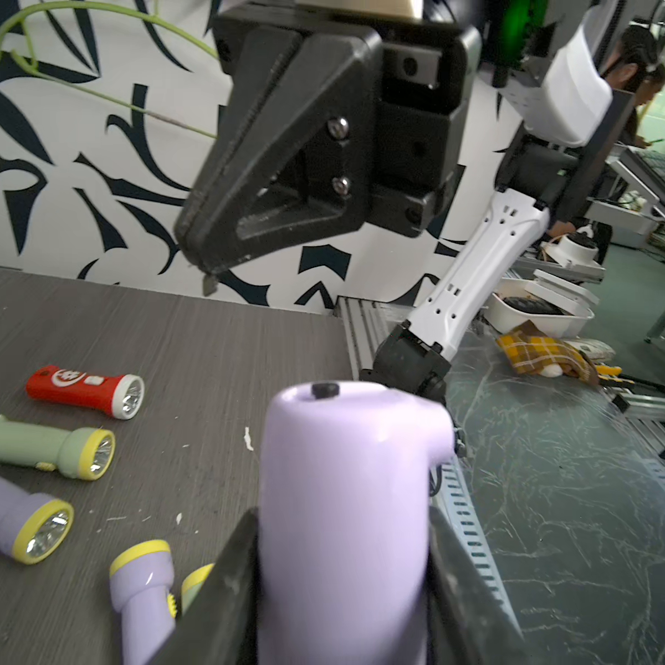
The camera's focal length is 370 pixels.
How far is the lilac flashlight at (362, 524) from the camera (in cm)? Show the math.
Real span ≈ 3.2 cm
Opposite edges: (259, 522), (428, 526)
Span in pixels = √((428 − 259)² + (526 − 522)²) = 169 px
Depth = focal length × real span ÷ span in pixels = 370 × 3.2 ÷ 169 = 7.0 cm
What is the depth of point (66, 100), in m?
0.55
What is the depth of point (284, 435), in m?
0.07
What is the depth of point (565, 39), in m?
0.24
